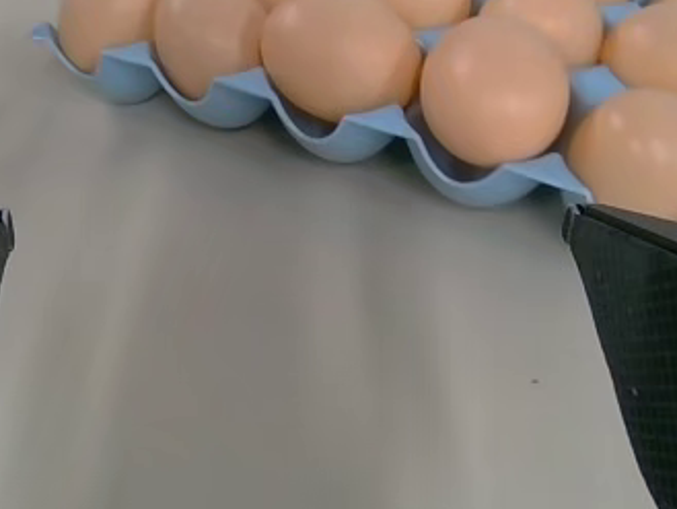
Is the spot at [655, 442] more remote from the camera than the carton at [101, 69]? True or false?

False

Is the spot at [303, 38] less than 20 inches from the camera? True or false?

True

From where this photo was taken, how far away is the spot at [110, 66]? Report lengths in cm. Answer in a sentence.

The distance from the camera to the spot at [110, 66] is 27.4 centimetres.

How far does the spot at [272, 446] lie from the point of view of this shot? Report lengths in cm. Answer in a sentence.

The distance from the camera to the spot at [272, 446] is 19.4 centimetres.

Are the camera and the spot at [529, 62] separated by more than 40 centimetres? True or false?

False

